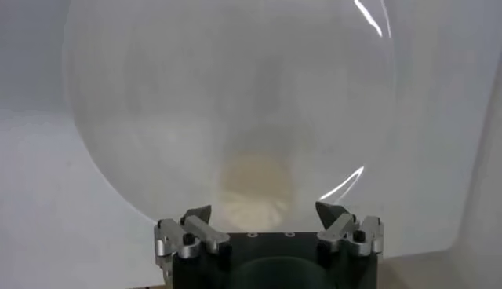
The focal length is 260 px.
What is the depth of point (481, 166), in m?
0.367
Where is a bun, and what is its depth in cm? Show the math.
Location: (256, 191)
Opposite edges: (222, 192), (292, 192)
Span in the image = 292 - 222 = 70 px
True span ≈ 8.3 cm
Depth = focal length · true span / span in the image = 260 · 8.3 / 70 = 30.8 cm
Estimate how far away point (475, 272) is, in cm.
38.2
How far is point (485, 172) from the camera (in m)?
0.367
